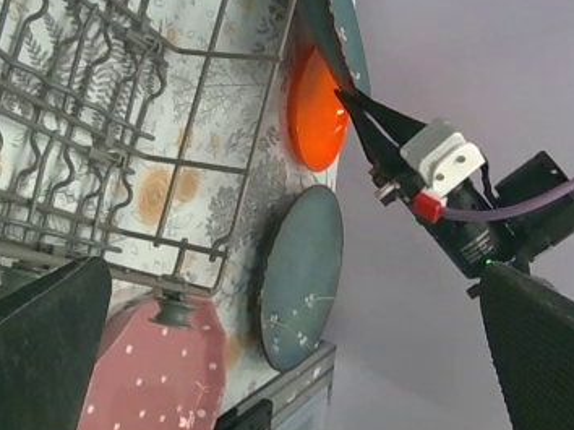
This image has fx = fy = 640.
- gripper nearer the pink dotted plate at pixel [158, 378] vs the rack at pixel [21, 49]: rack
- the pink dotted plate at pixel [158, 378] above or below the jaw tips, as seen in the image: below
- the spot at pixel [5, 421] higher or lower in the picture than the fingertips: lower
